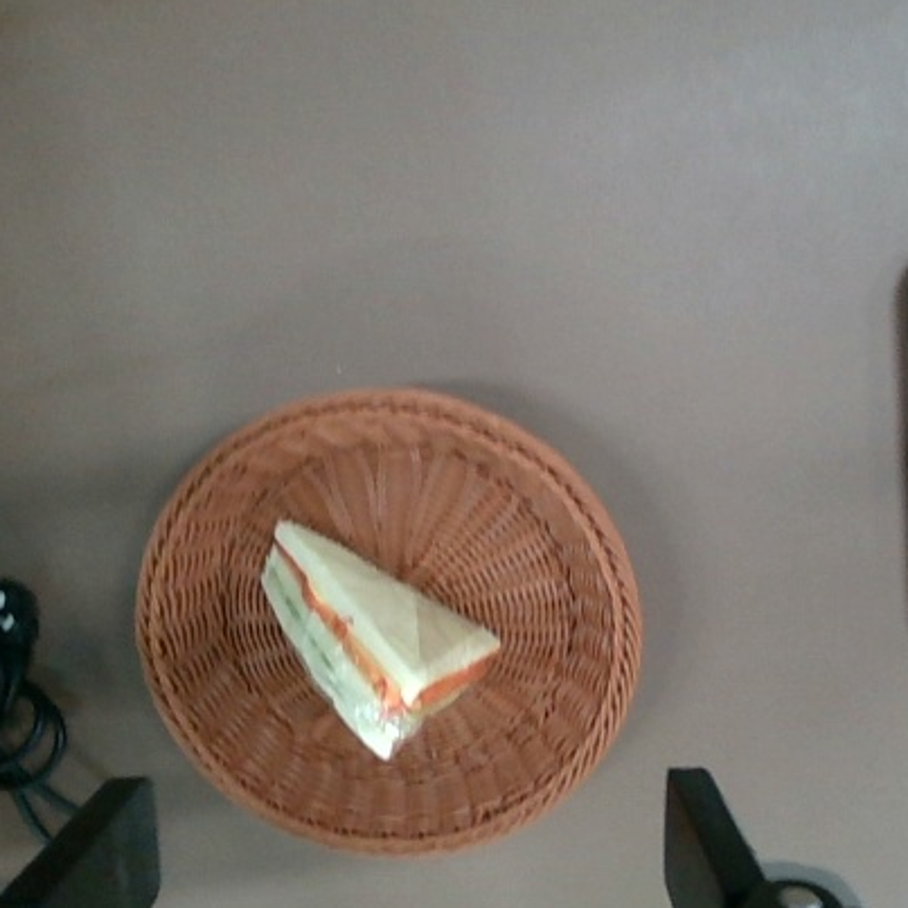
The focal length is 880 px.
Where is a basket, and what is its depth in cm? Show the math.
Position in the image: (541, 722)
Opposite edges: (136, 622), (641, 622)
Span in the image = 641 - 136 = 505 px
True span ≈ 29.1 cm
Depth = focal length * true span / span in the image = 880 * 29.1 / 505 = 50.7 cm
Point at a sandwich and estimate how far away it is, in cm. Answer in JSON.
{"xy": [372, 645], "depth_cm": 45.2}
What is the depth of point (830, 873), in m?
0.615
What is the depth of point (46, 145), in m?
0.483
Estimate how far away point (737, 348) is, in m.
0.516
